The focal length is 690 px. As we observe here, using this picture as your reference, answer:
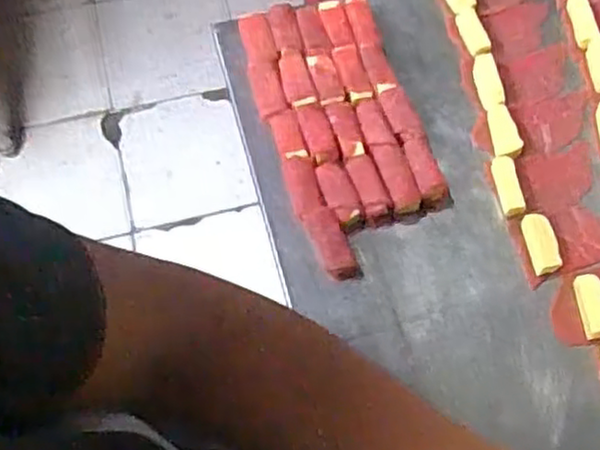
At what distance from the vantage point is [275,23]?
1.996ft

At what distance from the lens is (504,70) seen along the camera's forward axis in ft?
1.957

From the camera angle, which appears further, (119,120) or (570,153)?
(119,120)

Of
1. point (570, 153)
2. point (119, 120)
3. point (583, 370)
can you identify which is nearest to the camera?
point (583, 370)

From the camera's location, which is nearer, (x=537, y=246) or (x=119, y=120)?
(x=537, y=246)

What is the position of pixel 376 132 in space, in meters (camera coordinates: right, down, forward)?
(0.066, -0.075, 0.567)

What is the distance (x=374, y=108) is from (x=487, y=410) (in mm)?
262

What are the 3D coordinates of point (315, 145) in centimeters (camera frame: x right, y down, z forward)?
(1.6, -6.2, 56.1)

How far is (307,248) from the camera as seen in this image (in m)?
0.536

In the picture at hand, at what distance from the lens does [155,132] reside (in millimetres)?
1776

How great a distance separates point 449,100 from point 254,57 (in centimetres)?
16.7

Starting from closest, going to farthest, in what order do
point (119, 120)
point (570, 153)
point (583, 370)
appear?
point (583, 370) < point (570, 153) < point (119, 120)

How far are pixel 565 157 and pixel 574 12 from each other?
14.3 centimetres

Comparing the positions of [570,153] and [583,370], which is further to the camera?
[570,153]

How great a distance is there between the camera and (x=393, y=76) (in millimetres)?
595

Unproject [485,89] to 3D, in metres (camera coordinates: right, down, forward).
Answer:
(0.163, -0.117, 0.591)

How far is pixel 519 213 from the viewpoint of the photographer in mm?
539

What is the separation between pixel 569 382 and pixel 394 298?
0.485ft

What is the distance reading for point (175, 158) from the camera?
5.733ft

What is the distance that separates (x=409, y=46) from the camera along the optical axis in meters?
0.604

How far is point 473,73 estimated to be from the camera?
0.596 m

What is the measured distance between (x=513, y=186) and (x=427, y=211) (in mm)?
75

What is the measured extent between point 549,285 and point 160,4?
1.539 meters
